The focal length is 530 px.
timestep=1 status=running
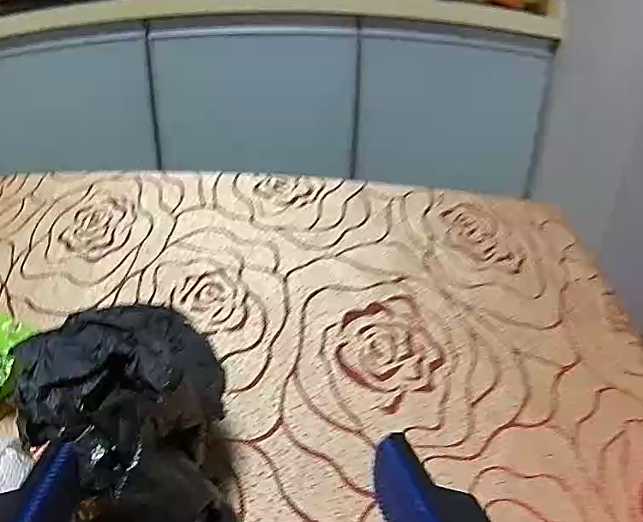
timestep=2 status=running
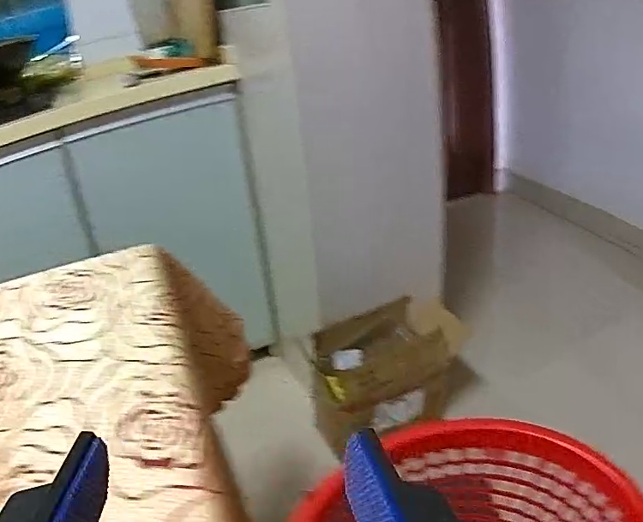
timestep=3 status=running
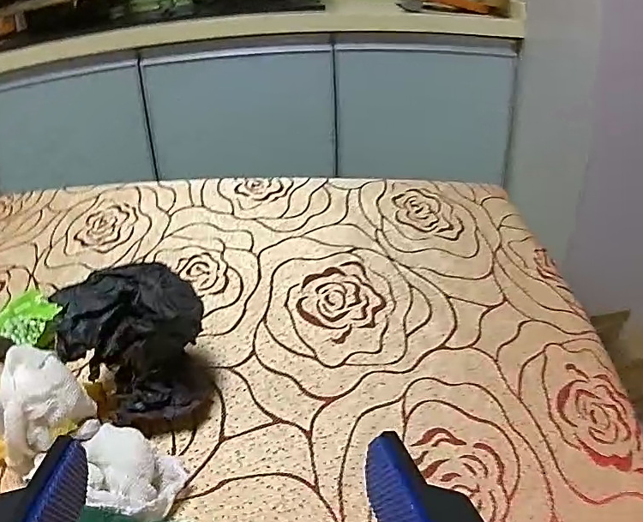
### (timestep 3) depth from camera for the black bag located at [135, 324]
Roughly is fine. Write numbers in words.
Twenty-two centimetres.

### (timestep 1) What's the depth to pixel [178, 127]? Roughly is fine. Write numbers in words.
Ninety-two centimetres.

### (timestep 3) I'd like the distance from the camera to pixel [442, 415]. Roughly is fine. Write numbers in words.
Twenty-five centimetres.

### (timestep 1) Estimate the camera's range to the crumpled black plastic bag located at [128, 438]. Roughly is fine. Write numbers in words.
Twelve centimetres.

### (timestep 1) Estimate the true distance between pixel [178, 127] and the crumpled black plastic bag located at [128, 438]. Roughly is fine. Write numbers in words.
Eighty-seven centimetres.

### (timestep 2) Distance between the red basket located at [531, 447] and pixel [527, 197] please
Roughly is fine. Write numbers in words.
Two hundred twenty centimetres.

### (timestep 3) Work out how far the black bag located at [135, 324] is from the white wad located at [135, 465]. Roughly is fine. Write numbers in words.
Six centimetres.

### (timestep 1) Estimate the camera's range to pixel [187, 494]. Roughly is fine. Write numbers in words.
Twelve centimetres.

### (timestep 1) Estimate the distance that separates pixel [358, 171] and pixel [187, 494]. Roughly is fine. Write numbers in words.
Ninety-two centimetres.

